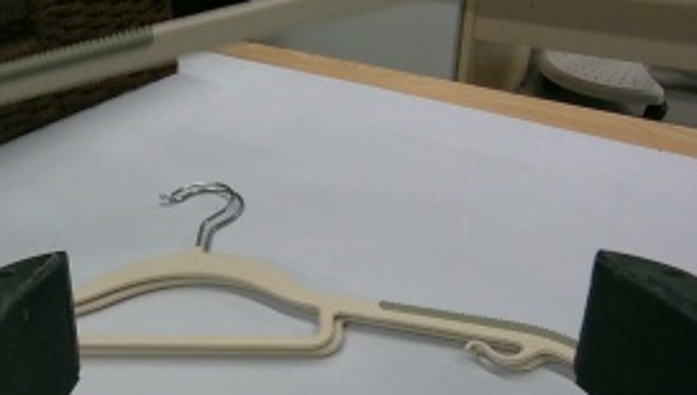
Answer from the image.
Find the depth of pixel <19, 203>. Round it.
36 centimetres.
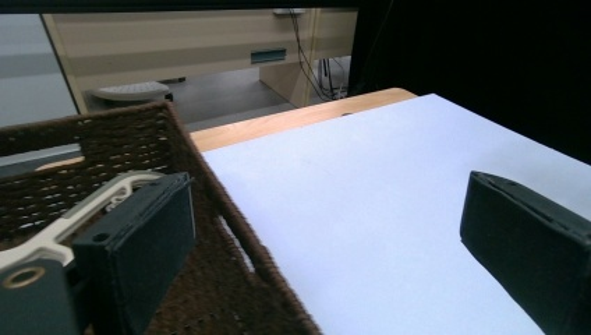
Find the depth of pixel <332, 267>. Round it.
32 centimetres.
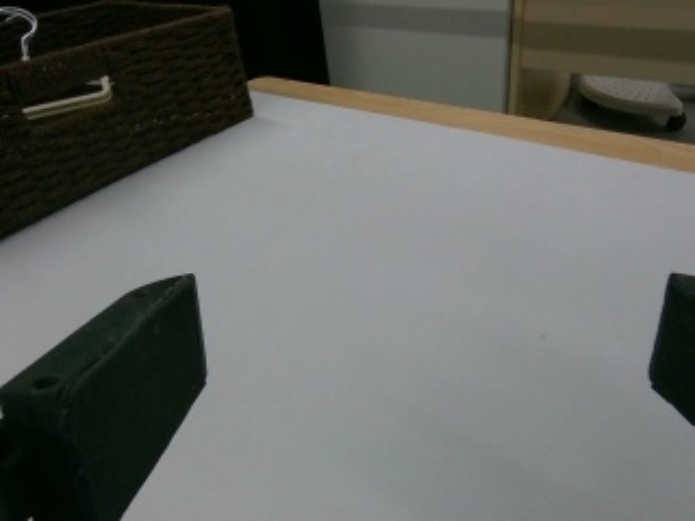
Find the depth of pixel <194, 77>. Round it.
50 centimetres.
